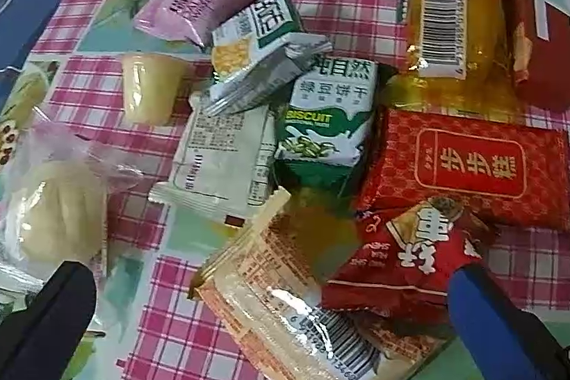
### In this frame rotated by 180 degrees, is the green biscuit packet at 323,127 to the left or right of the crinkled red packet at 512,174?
Right

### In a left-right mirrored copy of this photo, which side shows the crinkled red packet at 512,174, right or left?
Left

